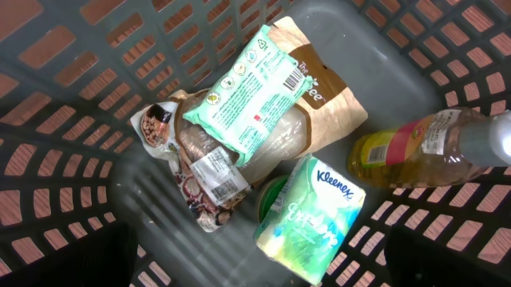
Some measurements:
**Should someone who says the oil bottle located at (435,152) appears right of the gripper in the wrist camera view be corrected? Return JSON.**
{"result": "no"}

**To reach the oil bottle located at (435,152) from the image centre, should the gripper move away from or towards the image's right edge? Return JSON.**
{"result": "towards"}

**Is the sign of range_to(the oil bottle located at (435,152)) minus range_to(the white barcode label located at (220,179)) positive or negative? Return JSON.**
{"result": "negative"}

